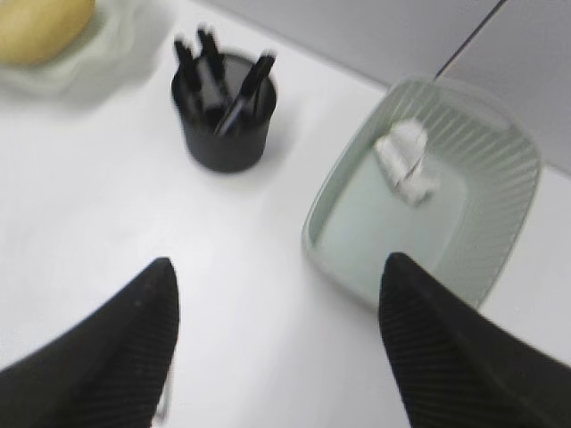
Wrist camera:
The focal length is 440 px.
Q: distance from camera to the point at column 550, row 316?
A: 41.9 centimeters
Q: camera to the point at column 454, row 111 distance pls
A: 40.7 centimeters
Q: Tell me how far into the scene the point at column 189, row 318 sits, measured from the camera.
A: 37.8 centimeters
